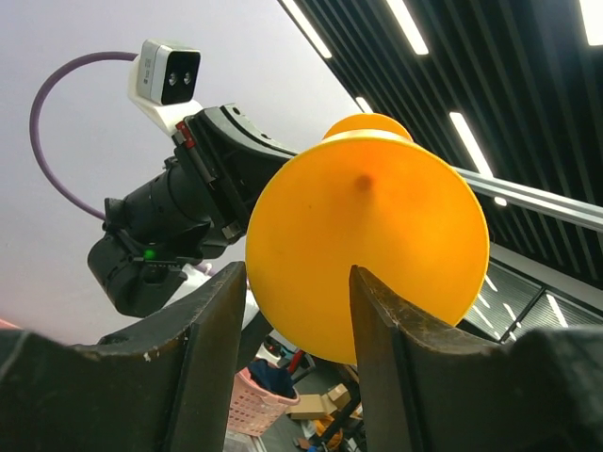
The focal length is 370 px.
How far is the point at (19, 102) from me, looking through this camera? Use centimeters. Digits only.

62.0

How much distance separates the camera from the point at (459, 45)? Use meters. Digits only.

2.212

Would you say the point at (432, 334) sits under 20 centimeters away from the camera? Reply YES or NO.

YES

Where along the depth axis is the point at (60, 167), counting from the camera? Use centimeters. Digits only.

67.9

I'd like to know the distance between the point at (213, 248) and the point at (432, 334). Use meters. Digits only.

0.345

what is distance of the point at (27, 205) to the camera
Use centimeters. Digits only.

67.6

